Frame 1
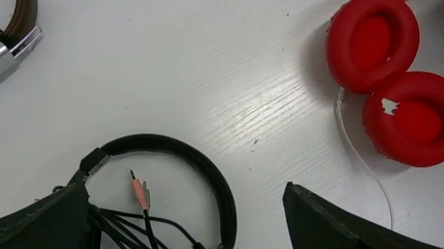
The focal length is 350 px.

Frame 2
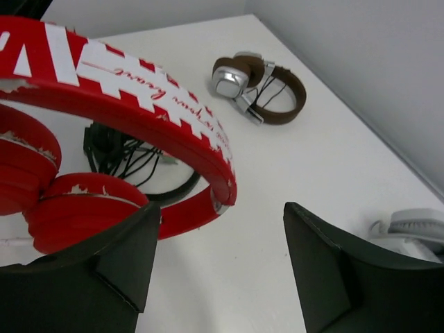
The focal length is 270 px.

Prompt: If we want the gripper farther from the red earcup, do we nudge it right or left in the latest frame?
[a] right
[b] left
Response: a

